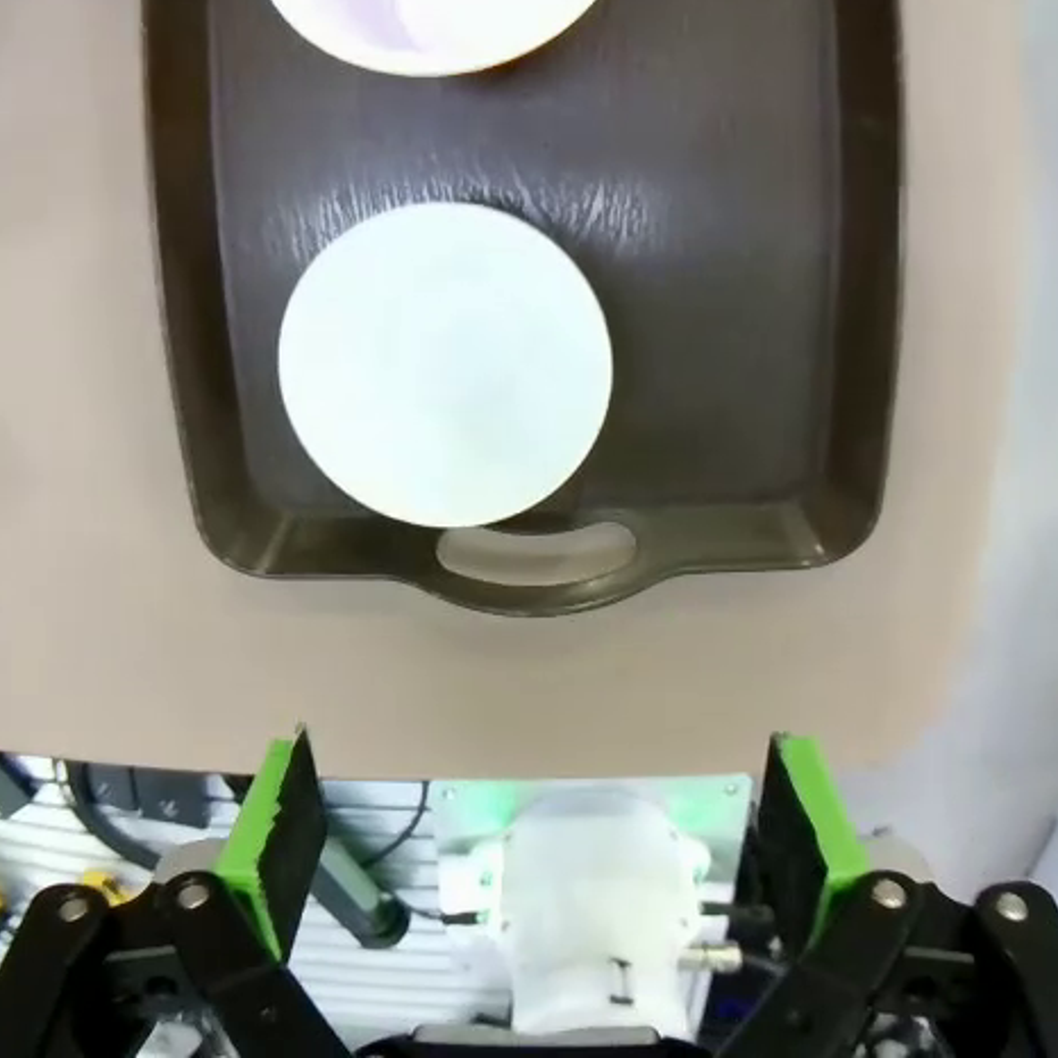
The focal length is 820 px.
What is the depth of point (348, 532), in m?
0.35
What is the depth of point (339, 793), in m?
0.61
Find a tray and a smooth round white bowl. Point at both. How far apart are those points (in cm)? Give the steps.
Tray: at (704, 139), depth: about 28.8 cm
Smooth round white bowl: at (441, 343), depth: about 26.7 cm
Gap in the image plane: about 13.1 cm
Depth gap = 28.8 - 26.7 = 2.1 cm
Total distance = sqrt(gap in the image plane^2 + depth gap^2) = sqrt(13.1^2 + 2.1^2) = 13.3 cm
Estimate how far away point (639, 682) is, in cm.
38.9
